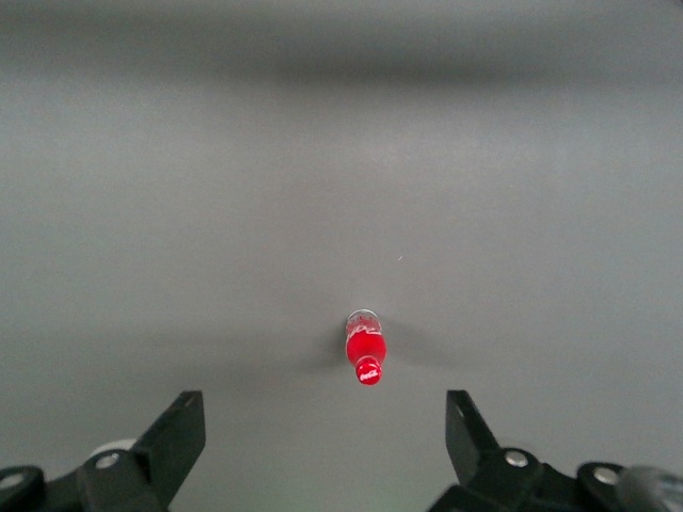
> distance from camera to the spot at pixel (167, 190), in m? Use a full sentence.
The spot at pixel (167, 190) appears at a camera distance of 0.611 meters.
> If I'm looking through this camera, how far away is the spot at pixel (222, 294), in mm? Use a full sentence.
The z-distance from the camera to the spot at pixel (222, 294) is 633 millimeters.
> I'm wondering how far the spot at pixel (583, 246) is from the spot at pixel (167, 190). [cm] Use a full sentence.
Measured point to point, the spot at pixel (167, 190) and the spot at pixel (583, 246) are 61.0 centimeters apart.
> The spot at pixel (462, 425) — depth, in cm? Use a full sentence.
The distance between the lens and the spot at pixel (462, 425) is 11.8 centimeters.
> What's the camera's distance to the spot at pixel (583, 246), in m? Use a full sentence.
From the lens, the spot at pixel (583, 246) is about 0.624 meters away.
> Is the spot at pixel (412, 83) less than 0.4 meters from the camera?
No.
